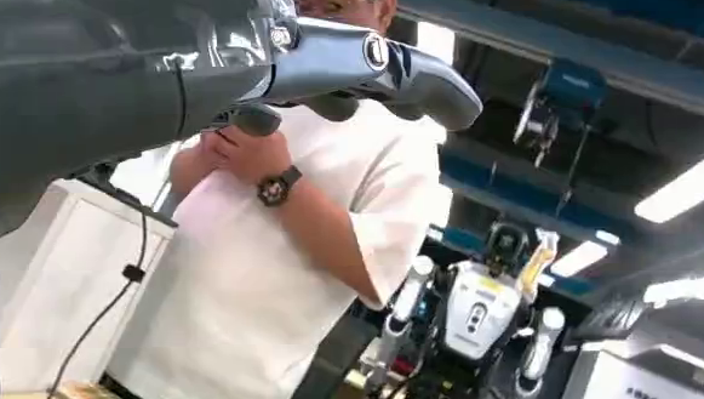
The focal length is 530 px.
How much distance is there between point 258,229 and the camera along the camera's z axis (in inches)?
31.21

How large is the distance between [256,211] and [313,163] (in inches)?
4.65

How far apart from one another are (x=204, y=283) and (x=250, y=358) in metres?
0.130

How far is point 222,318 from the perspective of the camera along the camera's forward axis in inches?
29.85

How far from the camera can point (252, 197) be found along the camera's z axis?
2.654 feet

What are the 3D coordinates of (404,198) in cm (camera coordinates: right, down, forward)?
(8.0, -0.1, 82.2)

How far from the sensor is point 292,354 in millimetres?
793

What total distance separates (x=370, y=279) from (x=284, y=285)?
129 mm

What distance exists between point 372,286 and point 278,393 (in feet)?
0.712

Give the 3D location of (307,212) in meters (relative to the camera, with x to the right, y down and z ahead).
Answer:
(-0.066, 0.020, 0.777)

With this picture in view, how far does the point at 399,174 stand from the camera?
0.831m

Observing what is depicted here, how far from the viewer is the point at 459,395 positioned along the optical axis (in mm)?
1851

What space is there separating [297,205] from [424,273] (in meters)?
1.244

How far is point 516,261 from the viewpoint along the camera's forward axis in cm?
193.3

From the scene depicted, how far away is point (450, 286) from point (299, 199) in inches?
48.49

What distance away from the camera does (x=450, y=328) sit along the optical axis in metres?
1.807

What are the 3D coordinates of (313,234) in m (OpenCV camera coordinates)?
(-0.058, 0.053, 0.776)

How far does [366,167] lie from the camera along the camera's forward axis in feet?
2.750
